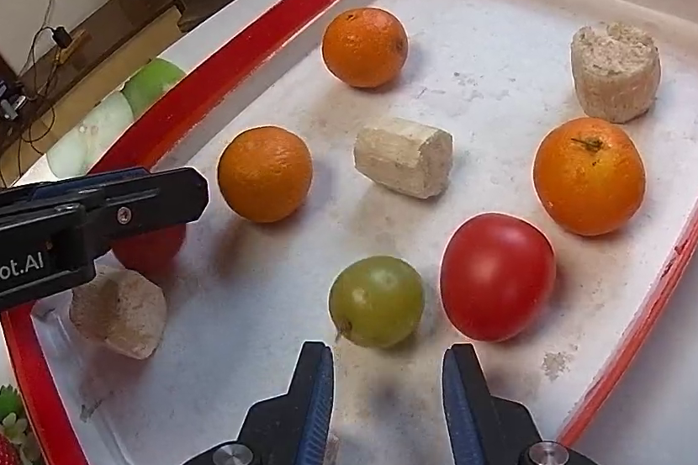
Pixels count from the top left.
Operator: Edge to edge, how wide is the small chunk located at 407,156?
Robot: It's about 33 mm across.
Operator: Let's figure out how wide the green fruit located at 378,293 is.
Robot: 26 mm, roughly.
Operator: ok so the small chunk located at 407,156 and the green fruit located at 378,293, which one is further away from the camera in this shot
Robot: I'd go with the small chunk.
Operator: Let me check the distance from the green fruit located at 378,293 to the beige chunk located at 617,65.
Robot: roughly 108 mm
